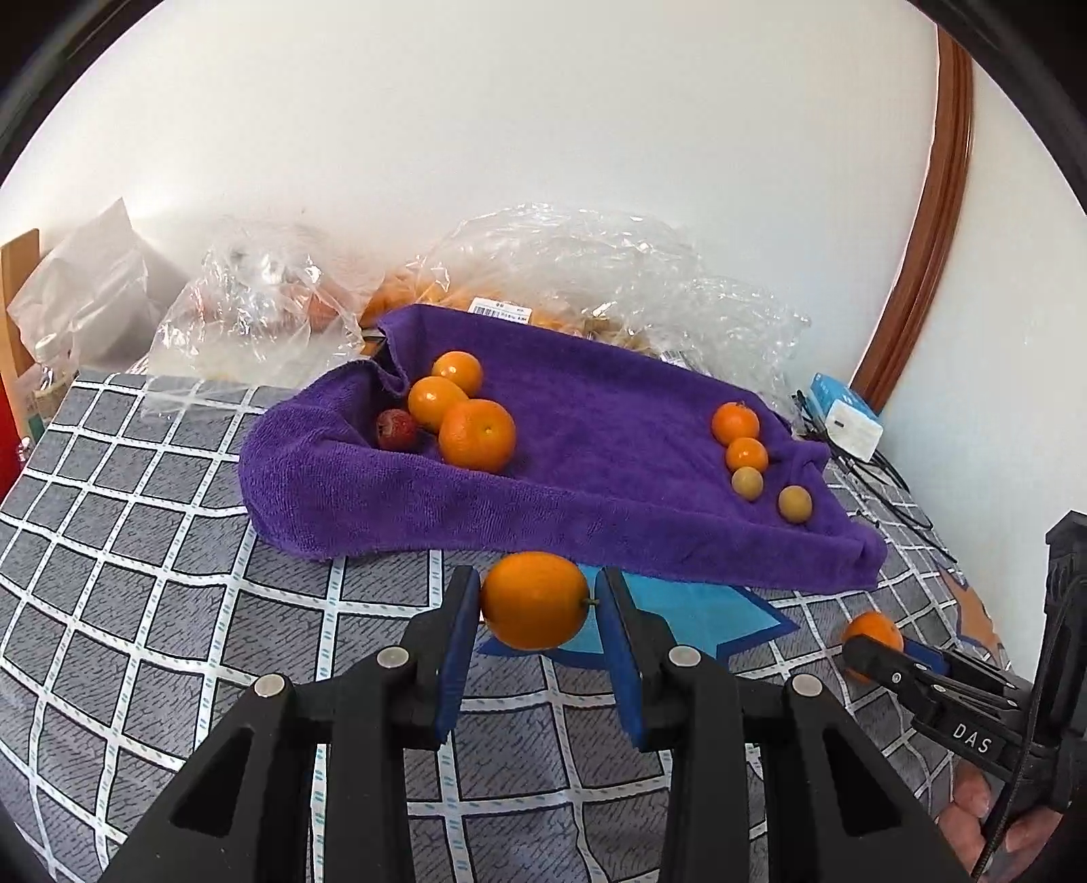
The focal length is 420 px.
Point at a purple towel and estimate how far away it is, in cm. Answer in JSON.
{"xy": [617, 473], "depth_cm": 25.3}
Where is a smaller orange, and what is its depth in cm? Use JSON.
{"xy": [745, 452], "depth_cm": 28.2}
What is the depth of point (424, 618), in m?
0.090
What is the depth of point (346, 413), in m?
0.183
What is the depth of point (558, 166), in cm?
36.4
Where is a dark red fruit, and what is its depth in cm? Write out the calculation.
Position in the image: (398, 430)
Endpoints: (376, 430), (418, 430)
Size in the image = 418 - 376 = 42 px
True size: about 2.2 cm
Depth = focal length * true size / size in the image = 420 * 2.2 / 42 = 22.0 cm
